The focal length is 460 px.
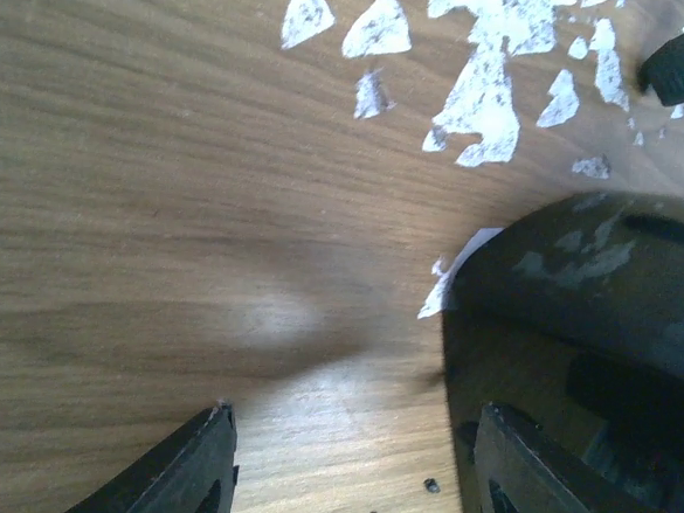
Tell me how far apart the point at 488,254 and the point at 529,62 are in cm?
5.1

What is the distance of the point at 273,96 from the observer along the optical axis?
8.9 centimetres

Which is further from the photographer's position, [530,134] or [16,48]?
[530,134]

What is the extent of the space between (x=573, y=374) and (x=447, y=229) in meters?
0.045

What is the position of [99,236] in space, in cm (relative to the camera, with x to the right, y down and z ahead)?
(-4.1, -0.3, 7.9)

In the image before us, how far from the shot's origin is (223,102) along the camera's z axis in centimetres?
8.5

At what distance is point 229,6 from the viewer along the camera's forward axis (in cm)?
8.2

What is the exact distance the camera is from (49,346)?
7.8cm

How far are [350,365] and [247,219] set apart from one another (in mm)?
43

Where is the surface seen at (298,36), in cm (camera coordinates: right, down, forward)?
(-0.8, -4.2, 8.9)

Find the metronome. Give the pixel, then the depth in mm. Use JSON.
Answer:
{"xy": [598, 300], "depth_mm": 103}

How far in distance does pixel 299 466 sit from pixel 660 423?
7.6 centimetres

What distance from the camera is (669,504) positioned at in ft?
0.262

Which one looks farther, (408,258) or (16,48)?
(408,258)

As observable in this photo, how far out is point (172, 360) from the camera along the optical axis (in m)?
0.088

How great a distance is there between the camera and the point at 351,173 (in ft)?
0.329

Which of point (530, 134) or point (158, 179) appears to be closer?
point (158, 179)

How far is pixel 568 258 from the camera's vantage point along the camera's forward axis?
0.116 m
